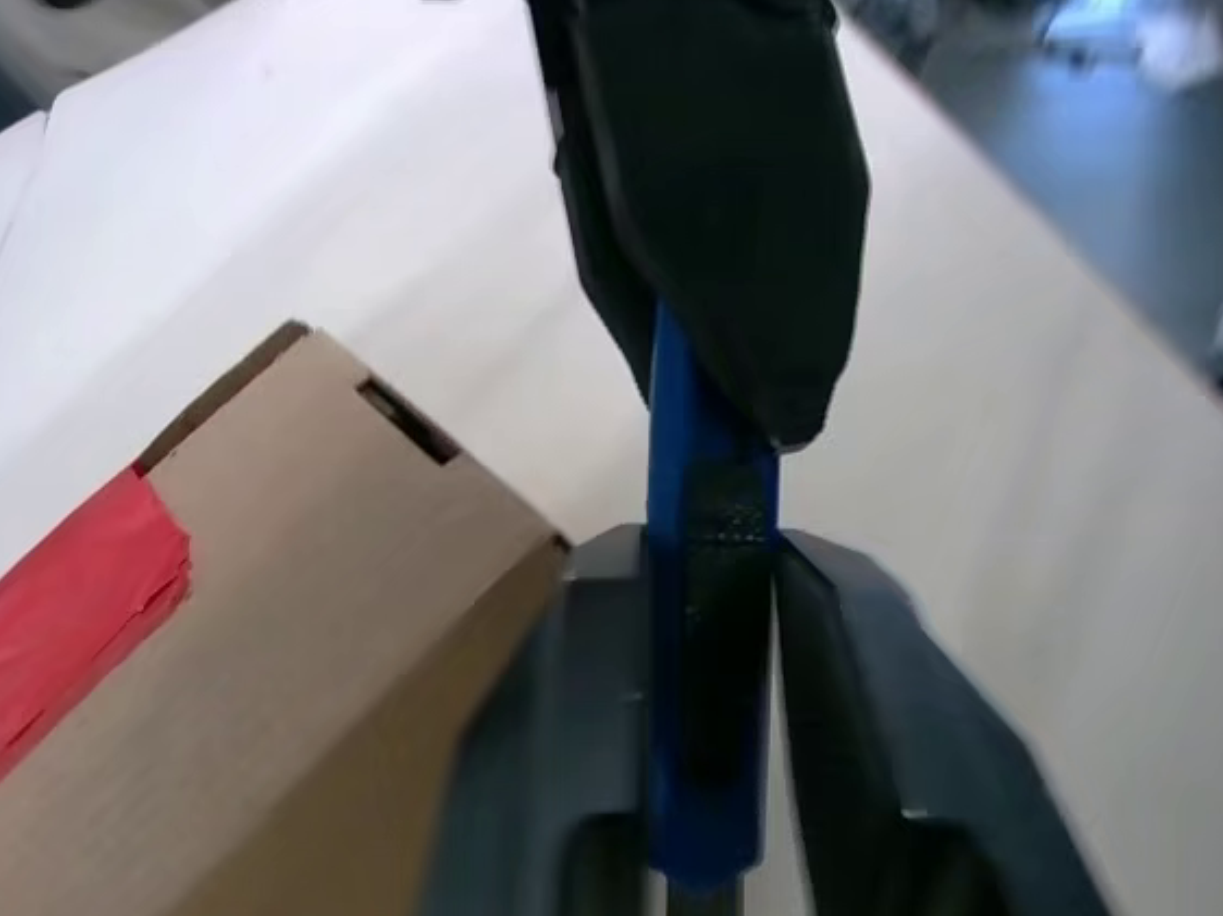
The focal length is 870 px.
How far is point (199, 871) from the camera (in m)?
0.090
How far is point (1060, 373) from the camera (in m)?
0.196
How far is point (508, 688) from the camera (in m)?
0.069
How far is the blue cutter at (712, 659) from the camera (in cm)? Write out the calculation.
Actual size ≈ 5.5 cm
Opposite edges: (712, 390), (712, 886)
Apparent size = 886 − 390 = 496 px
Distance = focal length × actual size / apparent size = 870 × 5.5 / 496 = 9.6 cm
